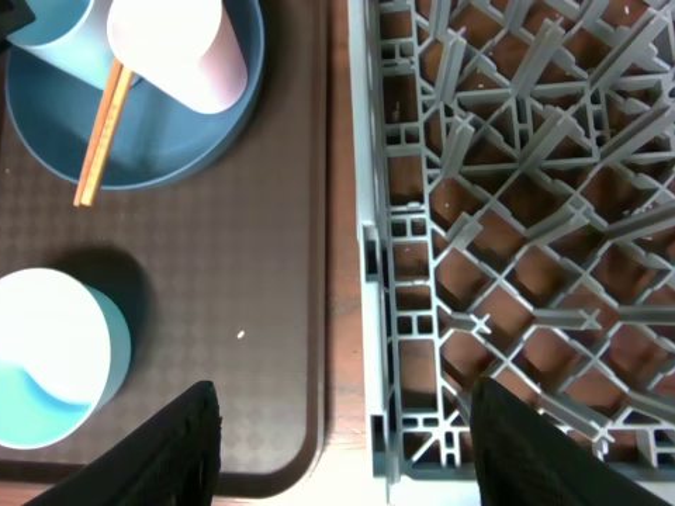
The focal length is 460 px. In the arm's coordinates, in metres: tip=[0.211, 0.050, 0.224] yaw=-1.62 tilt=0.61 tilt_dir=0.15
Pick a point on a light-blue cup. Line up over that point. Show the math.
Light-blue cup: pixel (40, 356)
Spot straight below the gripper: (372, 366)
Error right in the picture ≈ -0.263 m
Error up in the picture ≈ -0.006 m, ignoring height (the point only appears above the landing spot because of the viewpoint)
Picture right, in the arm's axes = (cos(yaw), sin(yaw)) = (cos(-1.62), sin(-1.62)) = (-0.049, -0.999)
Picture up, in the arm's axes = (-sin(yaw), cos(yaw)) = (0.999, -0.049)
Move = error right · picture right + error up · picture up = -0.263 · (-0.049, -0.999) + (-0.006) · (0.999, -0.049) = (0.007, 0.263) m
New position = tip + move = (0.211, 0.050) + (0.007, 0.263) = (0.218, 0.313) m
Distance to move = √(0.007² + 0.263²) = 0.263 m
Already lined up (within 0.02 m)? 0.263 ≥ 0.02, so no
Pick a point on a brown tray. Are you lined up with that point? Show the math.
Brown tray: pixel (208, 241)
Spot straight below the gripper: (372, 366)
Error right in the picture ≈ -0.130 m
Error up in the picture ≈ 0.084 m
Picture right, in the arm's axes = (cos(yaw), sin(yaw)) = (cos(-1.62), sin(-1.62)) = (-0.049, -0.999)
Picture up, in the arm's axes = (-sin(yaw), cos(yaw)) = (0.999, -0.049)
Move = error right · picture right + error up · picture up = -0.130 · (-0.049, -0.999) + 0.084 · (0.999, -0.049) = (0.090, 0.126) m
New position = tip + move = (0.211, 0.050) + (0.090, 0.126) = (0.301, 0.176) m
Distance to move = √(0.090² + 0.126²) = 0.155 m
Lined up (within 0.02 m)? 0.155 ≥ 0.02, so no
